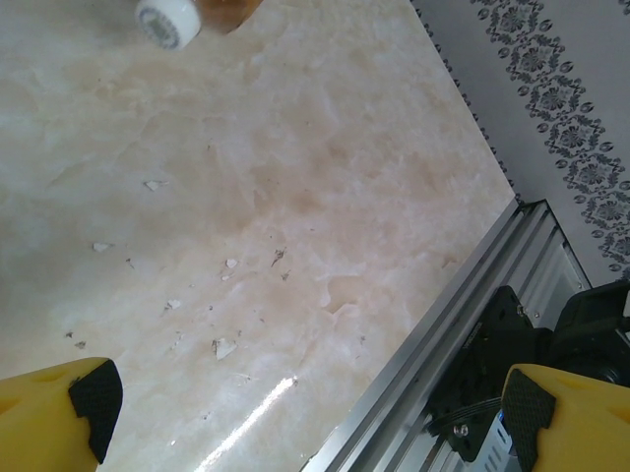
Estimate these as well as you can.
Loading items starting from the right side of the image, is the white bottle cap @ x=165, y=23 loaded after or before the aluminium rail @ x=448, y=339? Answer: After
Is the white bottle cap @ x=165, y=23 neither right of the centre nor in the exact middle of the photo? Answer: Yes
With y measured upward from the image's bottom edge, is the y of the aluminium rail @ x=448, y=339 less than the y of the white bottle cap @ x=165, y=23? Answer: Yes
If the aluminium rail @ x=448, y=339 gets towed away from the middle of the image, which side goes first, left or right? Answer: Right
